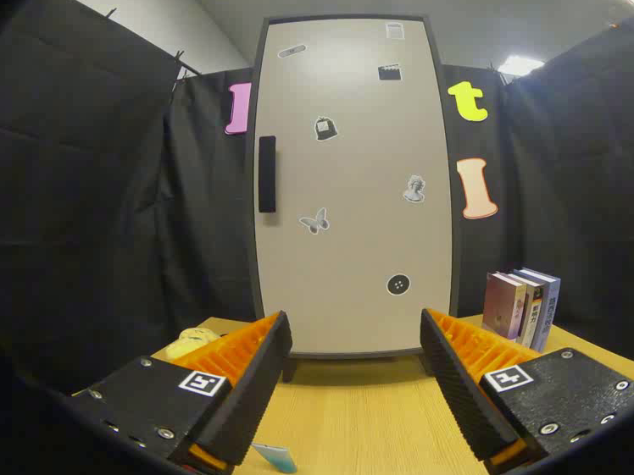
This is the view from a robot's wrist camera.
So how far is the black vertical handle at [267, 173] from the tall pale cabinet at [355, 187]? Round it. ~15 cm
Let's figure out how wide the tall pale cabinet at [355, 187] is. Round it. ~34 cm
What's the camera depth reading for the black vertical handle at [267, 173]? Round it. ~45 cm
